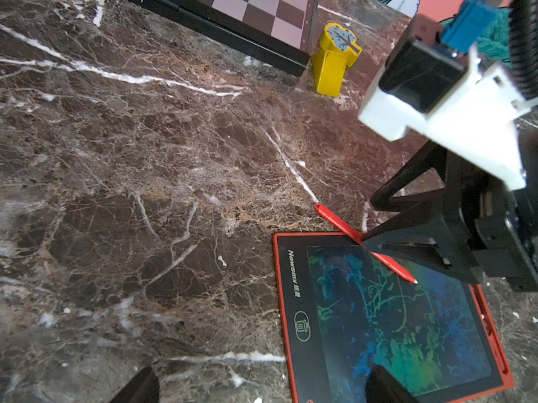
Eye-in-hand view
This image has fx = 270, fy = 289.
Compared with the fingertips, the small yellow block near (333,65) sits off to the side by 3 inches right.
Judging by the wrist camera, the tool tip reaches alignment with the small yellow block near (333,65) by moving up.
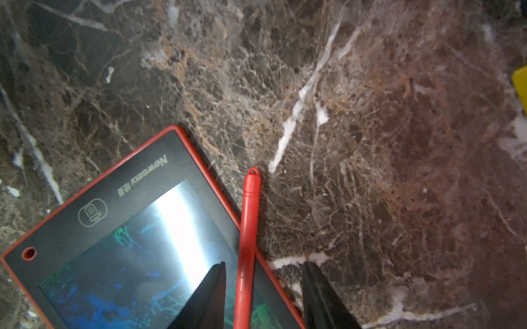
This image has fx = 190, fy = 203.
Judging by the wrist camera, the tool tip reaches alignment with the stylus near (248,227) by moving up.
